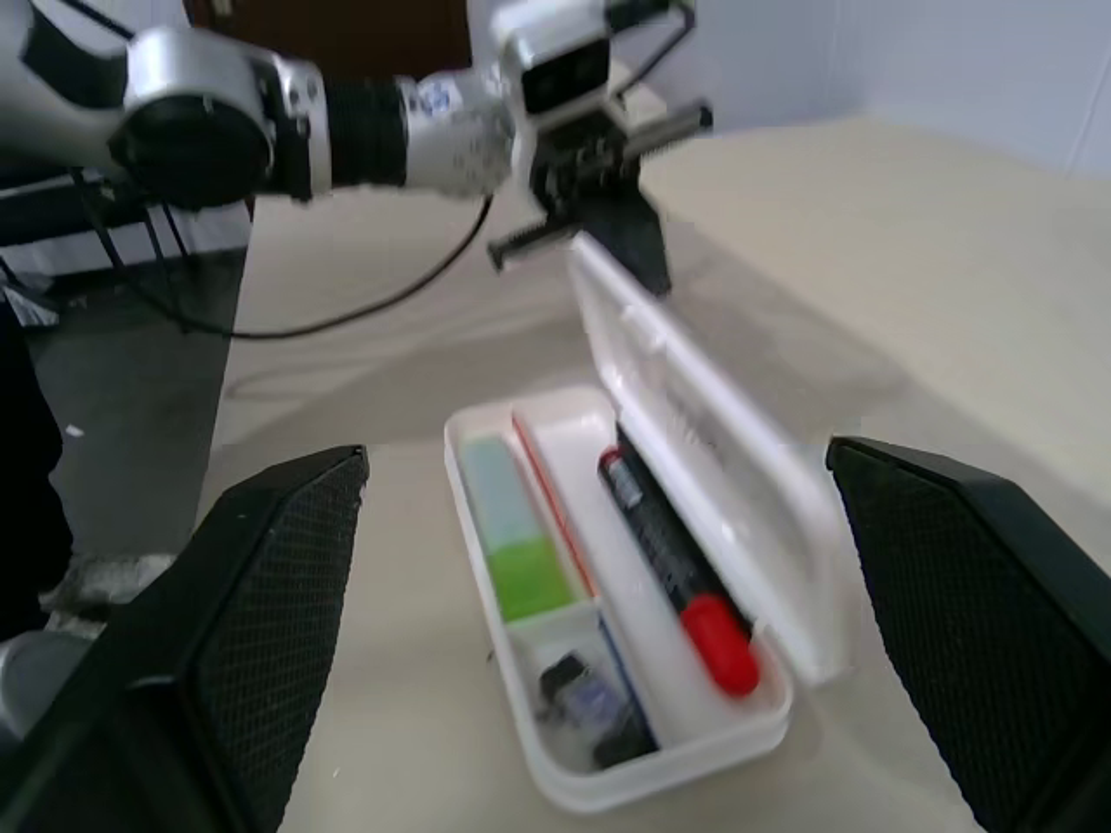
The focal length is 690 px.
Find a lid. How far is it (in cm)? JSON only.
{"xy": [672, 420], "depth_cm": 29.2}
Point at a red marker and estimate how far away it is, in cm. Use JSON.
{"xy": [669, 547], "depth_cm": 28.3}
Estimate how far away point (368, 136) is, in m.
0.35
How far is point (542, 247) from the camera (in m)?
0.38
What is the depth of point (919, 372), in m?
0.40
